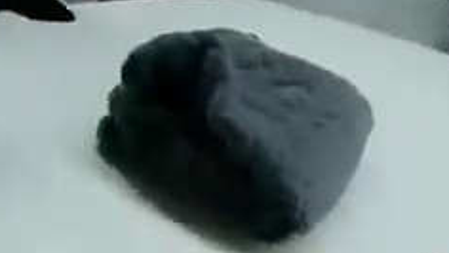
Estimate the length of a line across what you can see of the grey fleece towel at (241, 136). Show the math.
Real size ~ 16.8 cm
Opposite edges: (122, 81), (345, 184)
Apparent size = sqrt((345 - 122)**2 + (184 - 81)**2) = 246 px
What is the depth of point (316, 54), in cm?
72.1
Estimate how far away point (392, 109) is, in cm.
50.7
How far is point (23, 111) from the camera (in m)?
0.36
